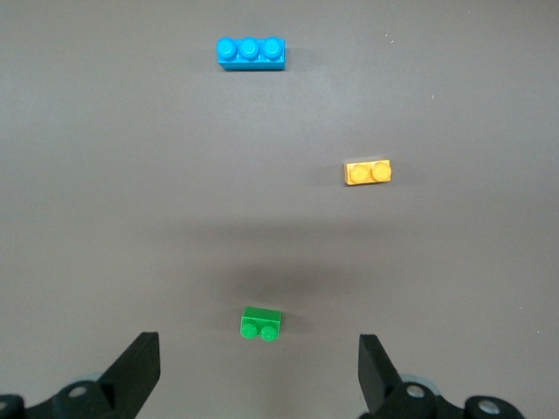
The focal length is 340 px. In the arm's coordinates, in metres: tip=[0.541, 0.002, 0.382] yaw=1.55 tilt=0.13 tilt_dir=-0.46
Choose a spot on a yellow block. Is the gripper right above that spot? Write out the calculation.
Yellow block: pixel (365, 172)
Where the gripper would land: (288, 203)
Gap right in the picture: about 0.113 m
Gap up in the picture: about 0.051 m
Picture right, in the arm's axes = (cos(yaw), sin(yaw)) = (cos(1.55), sin(1.55)) = (0.021, 1.000)
Picture up, in the arm's axes = (-sin(yaw), cos(yaw)) = (-1.000, 0.021)
Move = gap right * picture right + gap up * picture up = 0.113 * (0.021, 1.000) + 0.051 * (-1.000, 0.021) = (-0.049, 0.114) m
Target = tip + move = (0.541, 0.002) + (-0.049, 0.114) = (0.492, 0.116) m
Length of the move = sqrt((-0.049)^2 + 0.114^2) = 0.124 m
Lined up (within 0.02 m)? 0.124 >= 0.02, so no
